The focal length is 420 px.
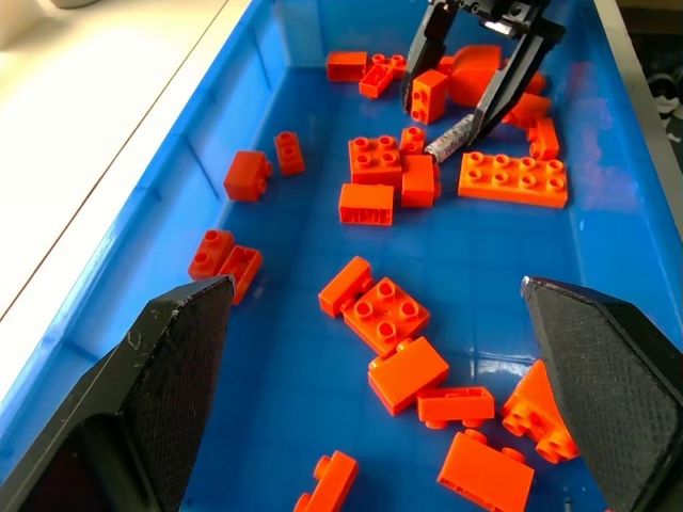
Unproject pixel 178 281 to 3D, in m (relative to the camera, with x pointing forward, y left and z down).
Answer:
(0.215, 0.083, 0.011)

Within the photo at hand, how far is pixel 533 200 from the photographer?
238mm

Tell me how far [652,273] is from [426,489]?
121mm

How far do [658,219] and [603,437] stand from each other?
134 mm

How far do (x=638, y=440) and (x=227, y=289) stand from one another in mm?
80

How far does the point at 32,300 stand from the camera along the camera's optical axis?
0.23 meters

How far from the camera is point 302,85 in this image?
0.33 meters

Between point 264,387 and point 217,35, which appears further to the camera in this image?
point 217,35

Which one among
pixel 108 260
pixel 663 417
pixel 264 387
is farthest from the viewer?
pixel 264 387

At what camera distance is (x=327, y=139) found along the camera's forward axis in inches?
11.37

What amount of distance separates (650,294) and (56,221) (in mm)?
320

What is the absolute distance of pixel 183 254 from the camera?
21.8 centimetres

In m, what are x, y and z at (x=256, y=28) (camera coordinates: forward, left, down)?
(0.289, 0.058, -0.160)

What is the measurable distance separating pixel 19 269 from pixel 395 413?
232 mm

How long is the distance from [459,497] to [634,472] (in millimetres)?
116

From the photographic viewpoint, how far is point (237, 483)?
6.69 inches

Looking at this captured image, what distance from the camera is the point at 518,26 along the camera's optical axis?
0.23 metres

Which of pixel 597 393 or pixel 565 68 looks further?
pixel 565 68

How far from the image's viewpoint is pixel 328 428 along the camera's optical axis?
0.18 m

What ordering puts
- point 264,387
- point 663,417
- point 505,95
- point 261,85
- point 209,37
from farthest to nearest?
point 209,37 → point 261,85 → point 505,95 → point 264,387 → point 663,417

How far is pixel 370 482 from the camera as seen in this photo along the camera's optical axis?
168 mm

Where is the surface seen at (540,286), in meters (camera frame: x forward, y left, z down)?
(0.093, -0.044, 0.006)

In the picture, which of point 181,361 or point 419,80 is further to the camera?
point 419,80
